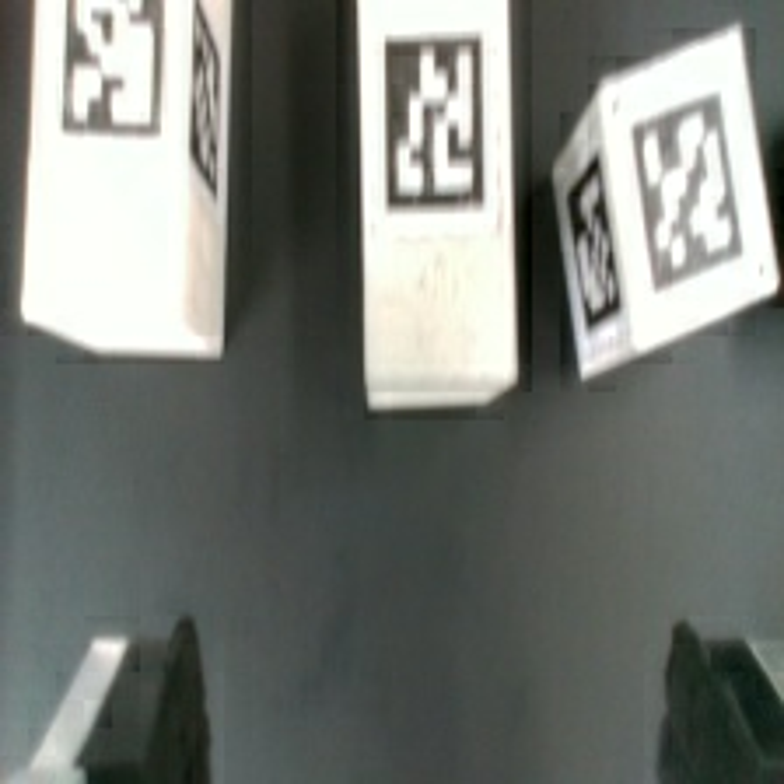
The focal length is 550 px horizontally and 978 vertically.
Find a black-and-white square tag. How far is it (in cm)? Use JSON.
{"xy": [113, 47], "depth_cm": 10.7}
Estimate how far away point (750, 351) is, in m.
0.143
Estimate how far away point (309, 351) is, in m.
0.139
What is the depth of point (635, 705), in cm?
13.8
